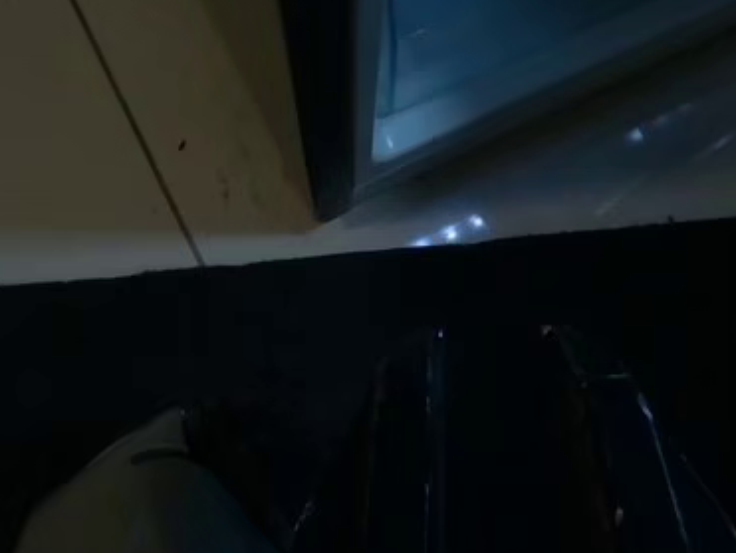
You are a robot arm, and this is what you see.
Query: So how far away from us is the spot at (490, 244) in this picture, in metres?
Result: 0.522 metres
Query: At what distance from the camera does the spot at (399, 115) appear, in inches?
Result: 16.9 inches
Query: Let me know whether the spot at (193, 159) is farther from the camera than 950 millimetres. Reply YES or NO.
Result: NO
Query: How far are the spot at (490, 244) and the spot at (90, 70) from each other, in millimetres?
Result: 291 millimetres
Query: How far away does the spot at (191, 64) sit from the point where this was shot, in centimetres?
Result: 54.9 centimetres
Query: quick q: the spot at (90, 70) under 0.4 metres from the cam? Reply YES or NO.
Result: NO
